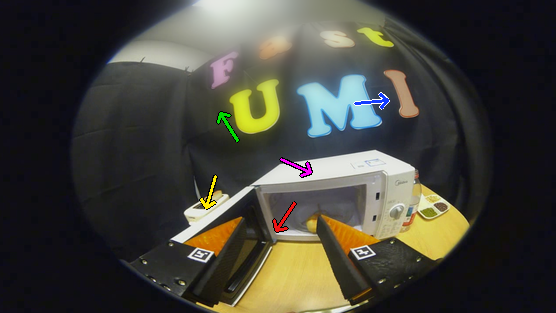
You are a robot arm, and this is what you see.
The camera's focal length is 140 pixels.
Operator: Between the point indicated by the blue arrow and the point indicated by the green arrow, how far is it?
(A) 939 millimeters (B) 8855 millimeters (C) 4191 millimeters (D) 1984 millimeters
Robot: A
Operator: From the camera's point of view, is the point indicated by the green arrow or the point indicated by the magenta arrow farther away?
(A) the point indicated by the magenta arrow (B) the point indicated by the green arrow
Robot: B
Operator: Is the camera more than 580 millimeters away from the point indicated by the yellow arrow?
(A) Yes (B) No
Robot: B
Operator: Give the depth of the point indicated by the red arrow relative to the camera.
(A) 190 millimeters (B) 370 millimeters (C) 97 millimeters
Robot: B
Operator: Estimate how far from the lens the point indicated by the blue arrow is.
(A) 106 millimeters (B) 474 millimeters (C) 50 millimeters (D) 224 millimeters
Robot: B
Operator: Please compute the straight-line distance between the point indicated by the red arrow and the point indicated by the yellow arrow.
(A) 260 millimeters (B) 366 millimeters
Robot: A
